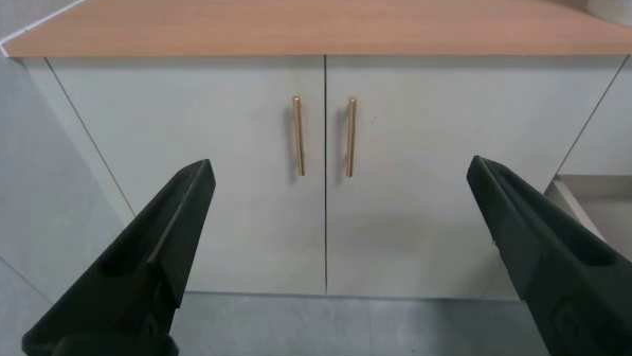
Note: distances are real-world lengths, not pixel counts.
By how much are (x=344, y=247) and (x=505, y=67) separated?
502 mm

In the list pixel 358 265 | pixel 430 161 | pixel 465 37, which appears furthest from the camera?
pixel 358 265

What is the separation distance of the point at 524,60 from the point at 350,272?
618mm

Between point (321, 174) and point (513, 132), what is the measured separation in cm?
33.8

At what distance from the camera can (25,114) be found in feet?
1.751

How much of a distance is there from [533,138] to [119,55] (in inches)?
26.03

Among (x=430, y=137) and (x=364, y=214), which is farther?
(x=364, y=214)

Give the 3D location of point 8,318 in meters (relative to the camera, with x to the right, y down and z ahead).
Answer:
(-0.468, 0.214, 0.522)

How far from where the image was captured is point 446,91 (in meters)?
0.527

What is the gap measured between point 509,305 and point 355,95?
91.3 cm

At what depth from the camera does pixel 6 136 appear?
1.655ft

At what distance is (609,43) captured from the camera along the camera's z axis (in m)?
0.467

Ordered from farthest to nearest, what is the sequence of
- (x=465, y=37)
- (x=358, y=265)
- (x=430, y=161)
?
(x=358, y=265) > (x=430, y=161) > (x=465, y=37)

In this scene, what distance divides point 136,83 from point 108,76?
0.135 ft

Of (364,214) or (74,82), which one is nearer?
(74,82)

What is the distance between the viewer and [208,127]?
1.943ft

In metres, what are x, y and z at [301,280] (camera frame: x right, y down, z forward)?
(-0.040, 0.275, 0.933)

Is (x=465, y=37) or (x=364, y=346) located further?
(x=364, y=346)

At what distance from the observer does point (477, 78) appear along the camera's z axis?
0.510 meters

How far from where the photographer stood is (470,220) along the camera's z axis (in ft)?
2.413

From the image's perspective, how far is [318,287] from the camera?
37.73 inches

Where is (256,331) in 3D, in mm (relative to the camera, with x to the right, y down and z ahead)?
(-180, 465, 1045)

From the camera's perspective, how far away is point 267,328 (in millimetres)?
1049
